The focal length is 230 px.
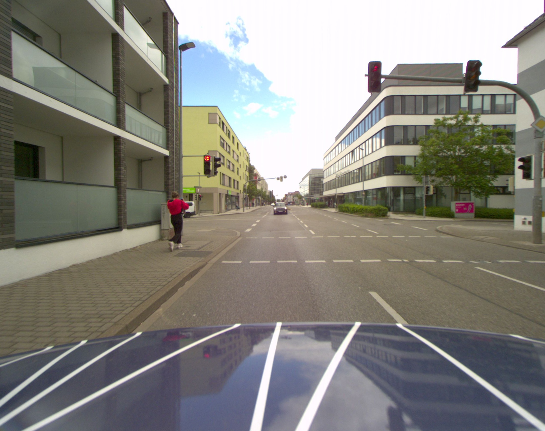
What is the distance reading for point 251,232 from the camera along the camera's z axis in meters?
13.0

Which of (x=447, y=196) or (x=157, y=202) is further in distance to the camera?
(x=447, y=196)

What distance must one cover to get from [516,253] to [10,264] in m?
13.2

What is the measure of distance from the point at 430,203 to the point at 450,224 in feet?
39.9

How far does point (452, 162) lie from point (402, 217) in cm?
746

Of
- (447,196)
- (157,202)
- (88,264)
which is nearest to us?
(88,264)

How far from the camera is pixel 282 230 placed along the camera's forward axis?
13.6 m

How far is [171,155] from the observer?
9.71 metres

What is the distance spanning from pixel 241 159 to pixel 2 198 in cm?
5322

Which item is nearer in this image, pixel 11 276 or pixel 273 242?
pixel 11 276

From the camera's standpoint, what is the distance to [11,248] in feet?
14.0

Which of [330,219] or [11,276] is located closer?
[11,276]

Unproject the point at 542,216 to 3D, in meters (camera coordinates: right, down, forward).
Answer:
(11.74, 0.03, 9.77)

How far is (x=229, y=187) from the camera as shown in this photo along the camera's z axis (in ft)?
140

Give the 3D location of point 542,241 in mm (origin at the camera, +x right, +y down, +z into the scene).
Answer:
(11431, 1096, 9557)

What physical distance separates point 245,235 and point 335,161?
155 feet

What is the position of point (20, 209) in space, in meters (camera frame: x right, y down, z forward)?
(-4.55, -0.12, 4.38)

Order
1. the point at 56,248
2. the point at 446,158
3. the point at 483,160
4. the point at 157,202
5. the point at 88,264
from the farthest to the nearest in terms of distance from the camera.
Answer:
1. the point at 446,158
2. the point at 483,160
3. the point at 157,202
4. the point at 88,264
5. the point at 56,248

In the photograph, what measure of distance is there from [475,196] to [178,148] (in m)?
27.1

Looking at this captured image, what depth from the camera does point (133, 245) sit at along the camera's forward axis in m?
7.47

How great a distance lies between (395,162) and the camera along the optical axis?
3118 centimetres

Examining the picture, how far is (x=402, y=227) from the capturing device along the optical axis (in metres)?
16.2

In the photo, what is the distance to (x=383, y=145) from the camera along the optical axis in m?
29.0
